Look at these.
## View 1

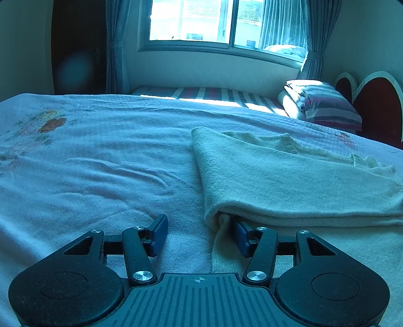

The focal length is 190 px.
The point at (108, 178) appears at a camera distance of 7.5 in.
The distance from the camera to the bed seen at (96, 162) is 8.2 in.
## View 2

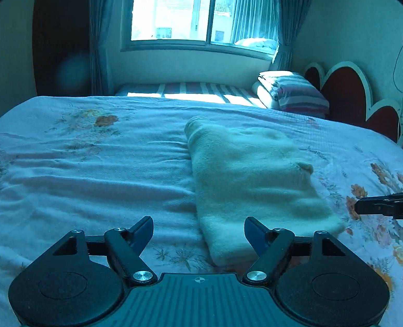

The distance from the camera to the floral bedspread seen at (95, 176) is 10.9 in.
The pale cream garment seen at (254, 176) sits 10.6 in from the camera.
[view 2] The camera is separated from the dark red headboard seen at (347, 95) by 49.8 in.
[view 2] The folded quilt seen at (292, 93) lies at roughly 52.9 in from the camera.
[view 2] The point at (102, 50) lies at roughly 58.1 in from the camera.
